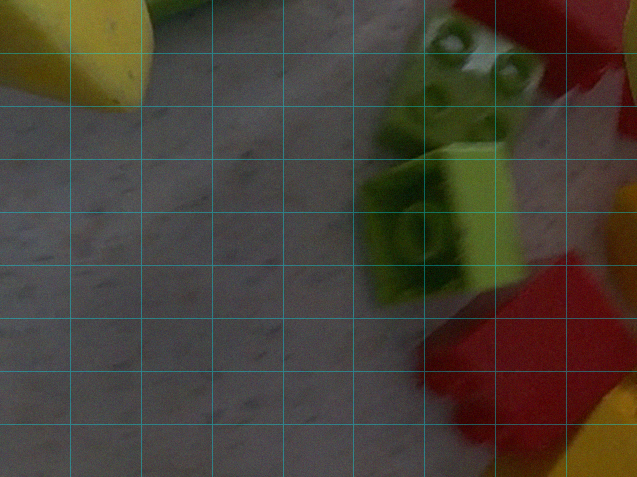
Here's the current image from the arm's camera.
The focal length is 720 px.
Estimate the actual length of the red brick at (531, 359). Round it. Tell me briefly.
5 centimetres end to end.

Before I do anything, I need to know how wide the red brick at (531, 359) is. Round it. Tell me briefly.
3 centimetres, roughly.

